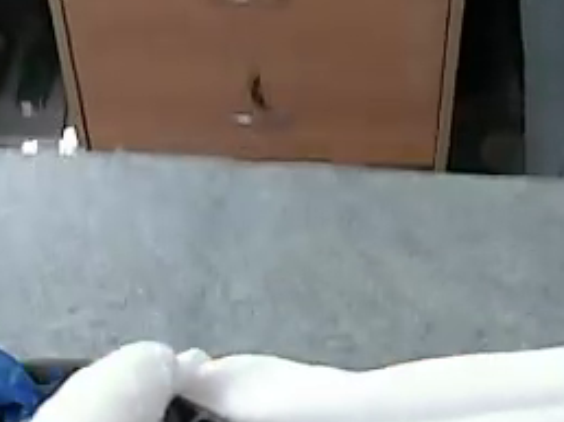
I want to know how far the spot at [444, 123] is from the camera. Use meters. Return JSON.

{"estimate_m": 1.364}

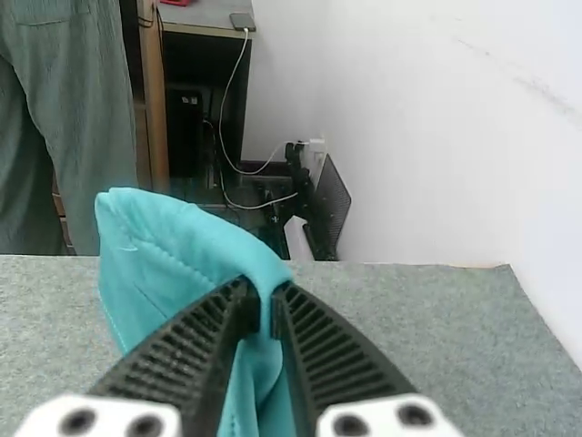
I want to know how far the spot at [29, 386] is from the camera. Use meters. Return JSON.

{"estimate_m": 0.402}

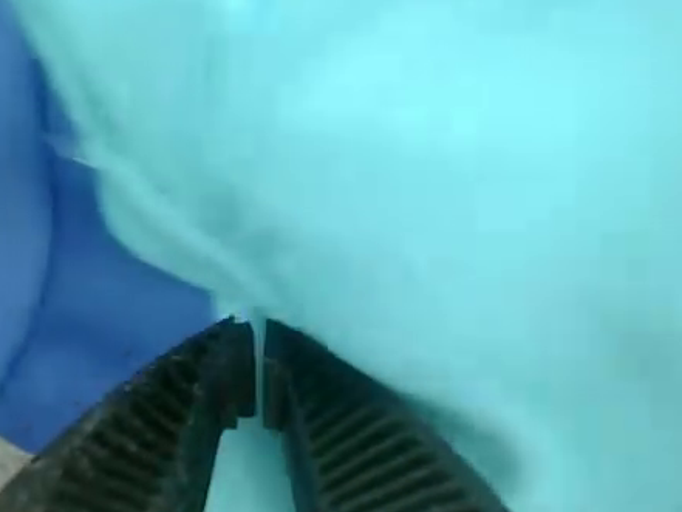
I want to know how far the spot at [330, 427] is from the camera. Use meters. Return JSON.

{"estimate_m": 0.104}

